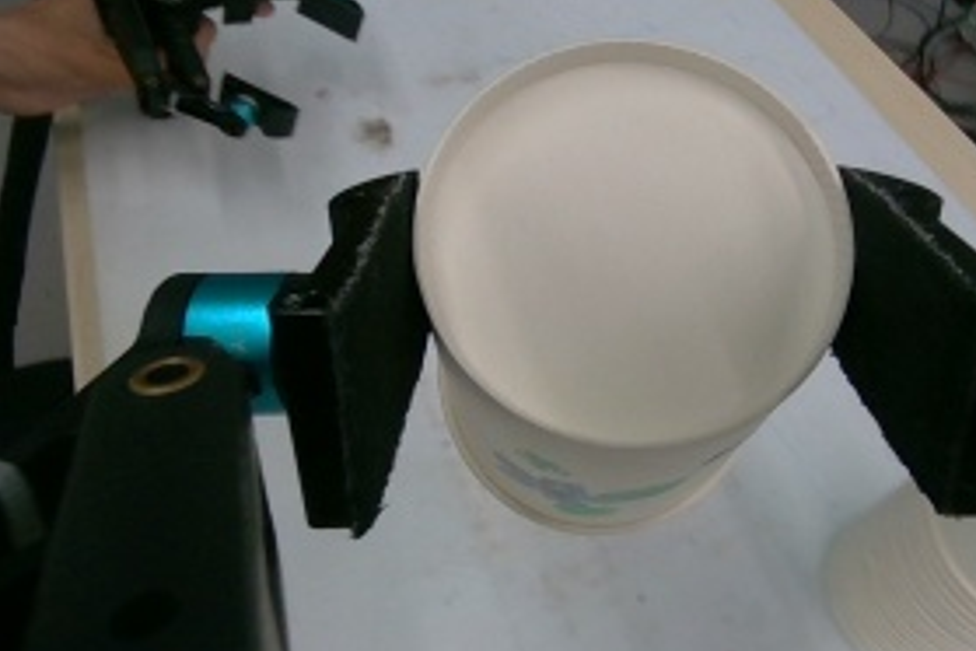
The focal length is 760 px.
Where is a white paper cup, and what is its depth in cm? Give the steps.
Location: (634, 246)
Endpoints: (452, 130), (764, 411)
Size in pixels = √((764 - 452)² + (411 - 130)²) = 420 px
Physical size ≈ 5.3 cm
Depth = focal length × physical size / size in pixels = 760 × 5.3 / 420 = 9.6 cm
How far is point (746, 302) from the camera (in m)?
0.095
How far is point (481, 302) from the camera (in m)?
0.095
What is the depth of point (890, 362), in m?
0.091
